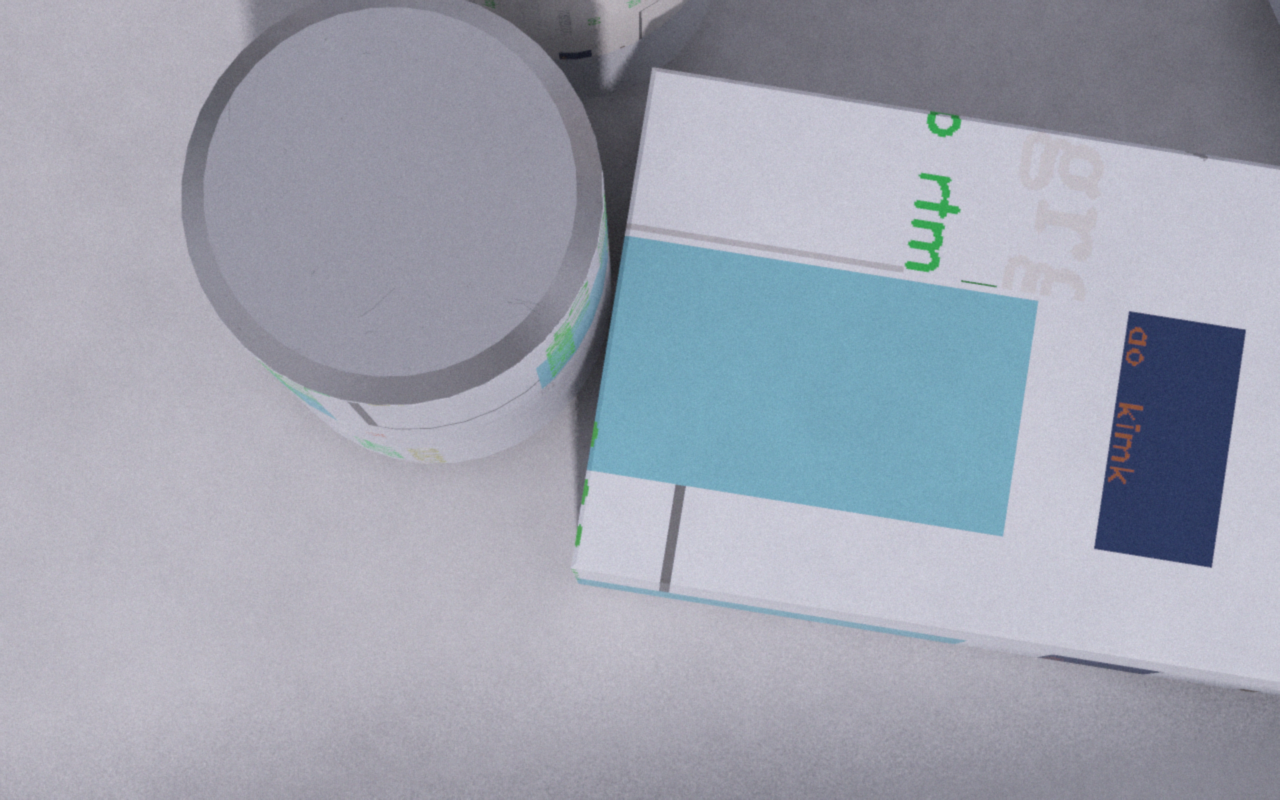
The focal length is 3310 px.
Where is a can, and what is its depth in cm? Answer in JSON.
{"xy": [404, 223], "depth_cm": 51.2}
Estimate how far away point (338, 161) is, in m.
0.513
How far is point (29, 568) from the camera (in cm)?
62.9
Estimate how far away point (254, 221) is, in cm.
51.2
